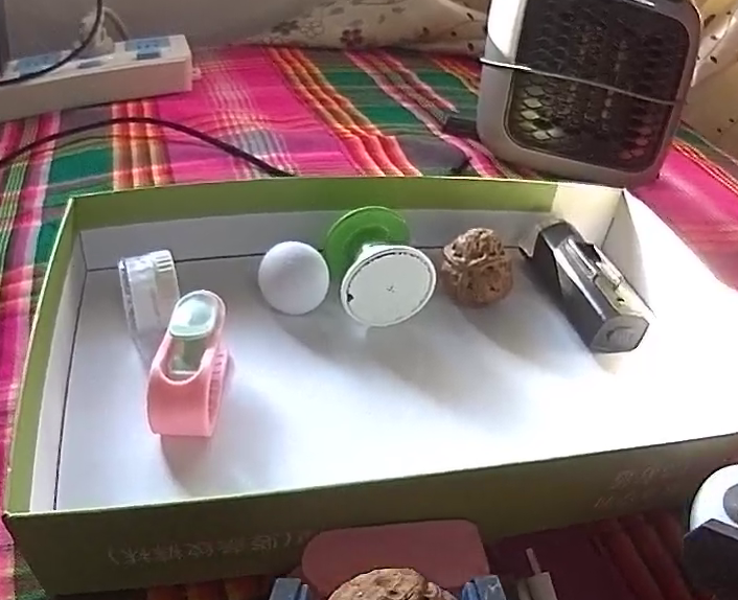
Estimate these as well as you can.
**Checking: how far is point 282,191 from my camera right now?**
24.8 cm

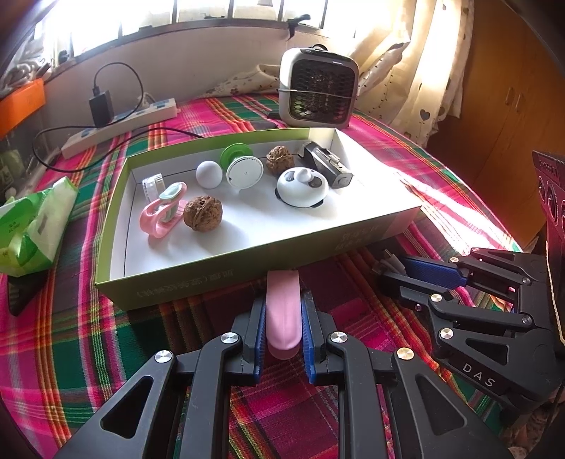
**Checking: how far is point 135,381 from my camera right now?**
4.9 cm

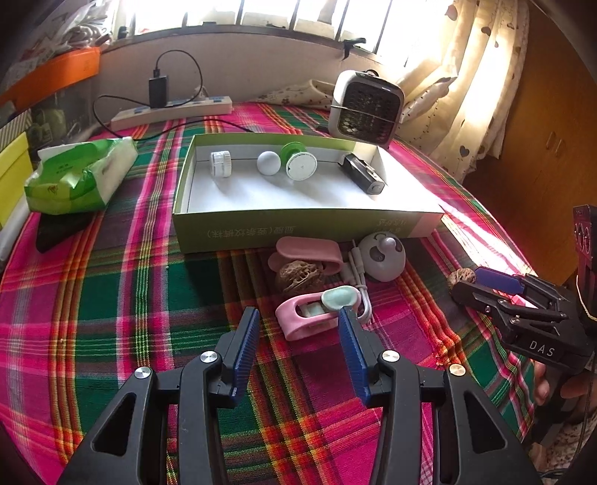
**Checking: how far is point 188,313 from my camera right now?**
12.5 cm

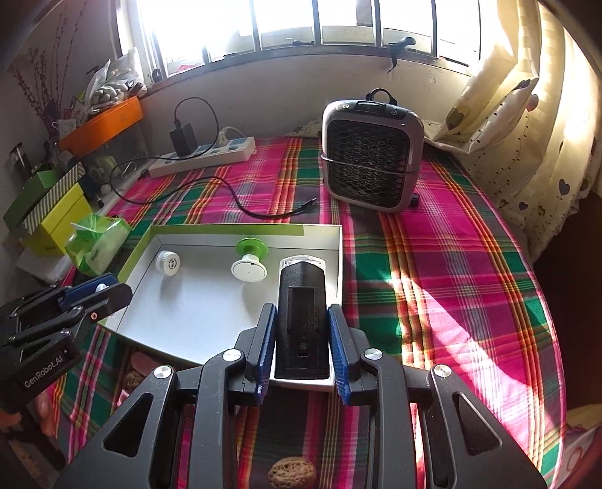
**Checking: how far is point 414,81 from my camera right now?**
37.7 cm

